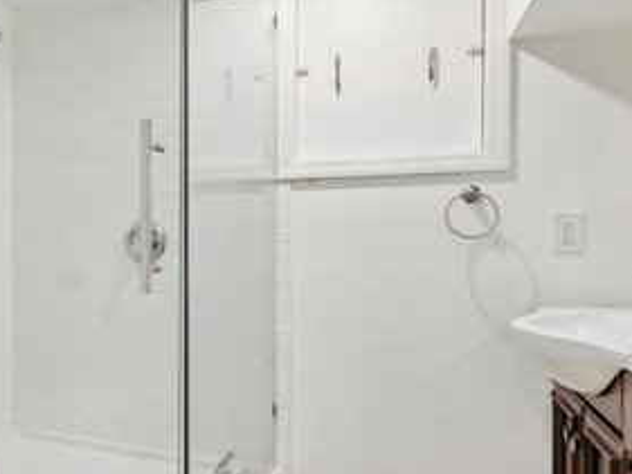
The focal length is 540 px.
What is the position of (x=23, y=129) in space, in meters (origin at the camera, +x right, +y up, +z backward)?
(-1.16, 0.43, -1.95)

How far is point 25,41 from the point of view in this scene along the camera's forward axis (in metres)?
1.86

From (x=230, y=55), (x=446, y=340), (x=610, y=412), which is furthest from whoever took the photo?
(x=446, y=340)

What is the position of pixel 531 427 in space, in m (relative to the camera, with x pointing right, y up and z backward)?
(0.65, -0.62, -1.99)

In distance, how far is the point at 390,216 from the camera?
205 centimetres

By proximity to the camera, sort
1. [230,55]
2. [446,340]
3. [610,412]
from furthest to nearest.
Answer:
[446,340] → [230,55] → [610,412]

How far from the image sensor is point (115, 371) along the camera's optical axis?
1.95 m

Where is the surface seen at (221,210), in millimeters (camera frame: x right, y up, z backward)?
(-285, 77, -1548)

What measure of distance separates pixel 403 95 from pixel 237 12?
0.69 metres

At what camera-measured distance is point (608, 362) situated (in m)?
1.26

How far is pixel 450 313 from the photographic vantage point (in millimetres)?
2014

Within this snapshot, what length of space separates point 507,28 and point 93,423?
2041 millimetres

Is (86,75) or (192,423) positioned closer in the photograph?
(192,423)

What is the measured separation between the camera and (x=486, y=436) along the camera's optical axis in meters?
2.01

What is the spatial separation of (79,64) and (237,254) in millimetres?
966

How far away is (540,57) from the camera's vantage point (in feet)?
6.52

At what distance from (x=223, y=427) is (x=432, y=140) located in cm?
121

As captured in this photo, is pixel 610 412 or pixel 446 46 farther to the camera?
pixel 446 46

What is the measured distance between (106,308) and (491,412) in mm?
1374

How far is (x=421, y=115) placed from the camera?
2.07m

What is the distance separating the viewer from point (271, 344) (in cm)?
206

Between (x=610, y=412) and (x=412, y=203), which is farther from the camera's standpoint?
(x=412, y=203)

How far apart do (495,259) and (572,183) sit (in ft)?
1.06
